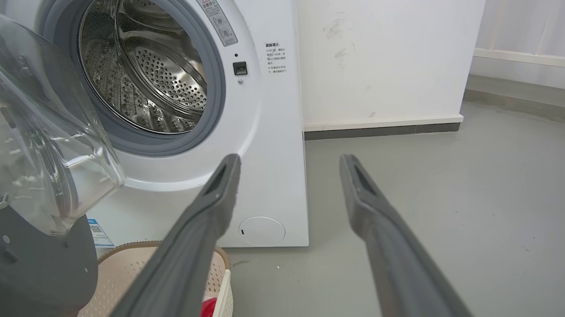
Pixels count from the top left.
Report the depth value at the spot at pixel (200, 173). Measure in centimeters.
56.6 cm
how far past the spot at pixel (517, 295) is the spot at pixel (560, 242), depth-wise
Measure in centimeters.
8.2 cm
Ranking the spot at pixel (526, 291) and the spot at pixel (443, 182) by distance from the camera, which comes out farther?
the spot at pixel (443, 182)
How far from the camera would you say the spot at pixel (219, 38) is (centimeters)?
40.8 cm
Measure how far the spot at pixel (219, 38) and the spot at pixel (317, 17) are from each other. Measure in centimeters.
62.3 cm
